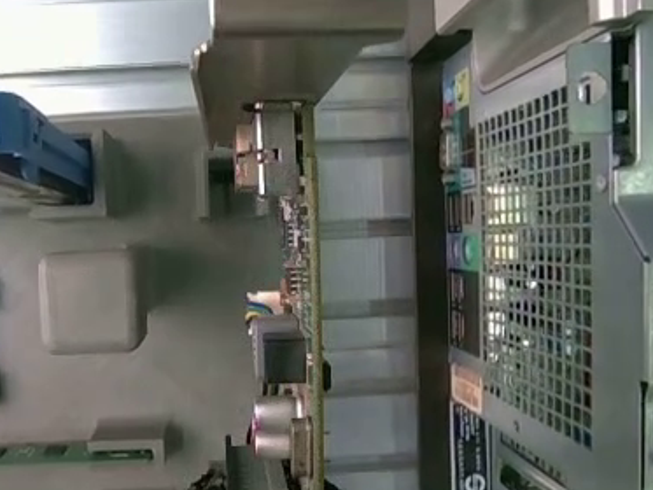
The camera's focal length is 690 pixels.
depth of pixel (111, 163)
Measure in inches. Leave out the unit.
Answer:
11.8
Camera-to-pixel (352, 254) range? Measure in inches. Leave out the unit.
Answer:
13.7
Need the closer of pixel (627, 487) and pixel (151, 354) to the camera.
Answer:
pixel (627, 487)
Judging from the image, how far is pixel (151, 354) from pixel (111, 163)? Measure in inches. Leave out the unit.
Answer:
3.7
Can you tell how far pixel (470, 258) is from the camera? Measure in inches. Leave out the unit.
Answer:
12.1
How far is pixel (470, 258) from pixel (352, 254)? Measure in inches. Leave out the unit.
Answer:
2.5
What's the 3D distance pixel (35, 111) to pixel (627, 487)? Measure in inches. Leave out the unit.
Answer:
7.8
